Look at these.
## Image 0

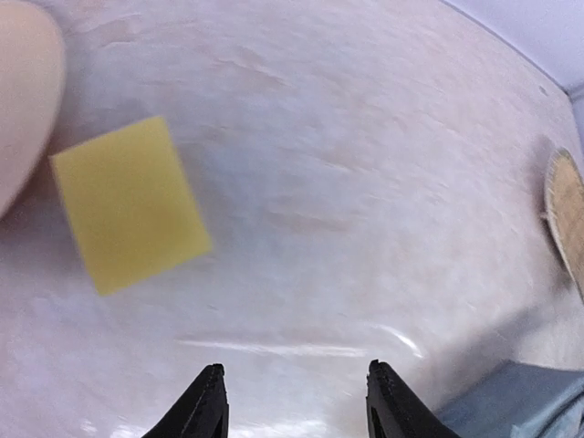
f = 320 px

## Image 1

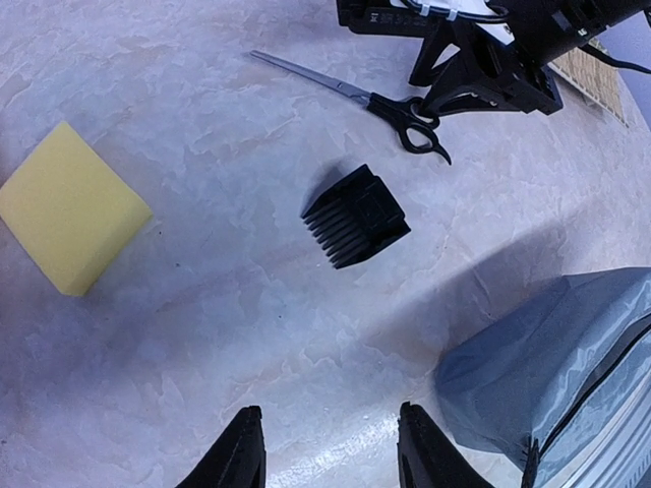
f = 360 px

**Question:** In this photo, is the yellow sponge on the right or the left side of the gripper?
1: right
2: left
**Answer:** 2

